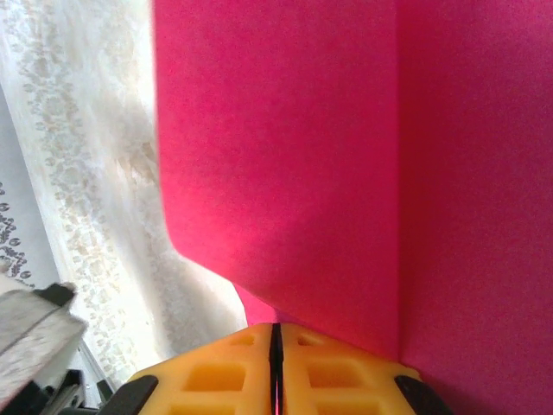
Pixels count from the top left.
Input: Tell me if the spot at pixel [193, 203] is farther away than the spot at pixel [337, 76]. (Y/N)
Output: Y
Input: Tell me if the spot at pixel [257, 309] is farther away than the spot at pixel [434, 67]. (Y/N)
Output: Y
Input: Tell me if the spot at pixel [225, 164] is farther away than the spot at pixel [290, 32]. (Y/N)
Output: Y
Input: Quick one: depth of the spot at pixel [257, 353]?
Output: about 2.8 inches
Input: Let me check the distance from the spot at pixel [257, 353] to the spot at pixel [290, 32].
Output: about 2.6 inches
